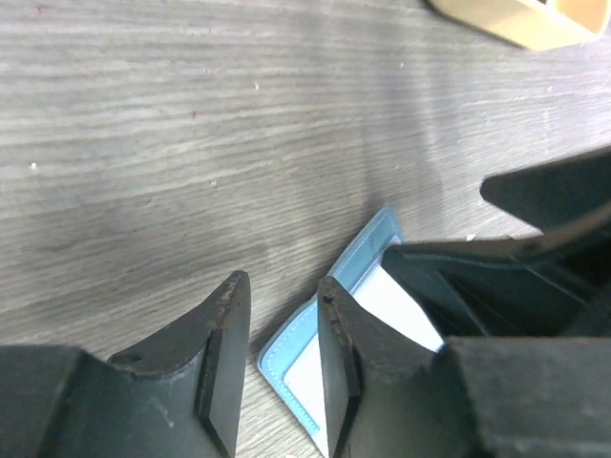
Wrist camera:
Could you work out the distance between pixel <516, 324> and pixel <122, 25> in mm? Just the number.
165
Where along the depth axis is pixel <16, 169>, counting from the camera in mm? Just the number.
111
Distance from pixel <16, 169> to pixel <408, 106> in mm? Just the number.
186
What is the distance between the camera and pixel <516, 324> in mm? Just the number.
147
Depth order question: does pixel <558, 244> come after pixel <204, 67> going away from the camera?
no
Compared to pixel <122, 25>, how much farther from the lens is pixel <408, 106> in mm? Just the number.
101
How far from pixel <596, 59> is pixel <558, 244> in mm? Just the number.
420
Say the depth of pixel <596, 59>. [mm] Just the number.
425
